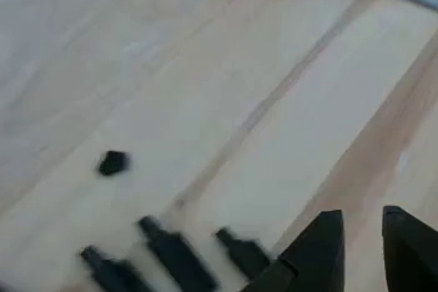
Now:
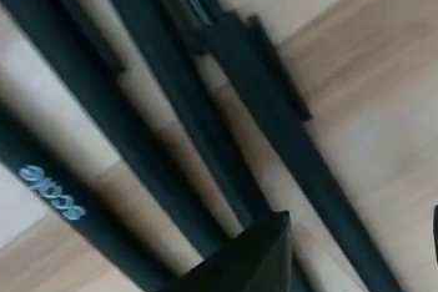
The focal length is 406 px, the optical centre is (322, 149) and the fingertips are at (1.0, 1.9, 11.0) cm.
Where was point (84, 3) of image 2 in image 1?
[146, 284]
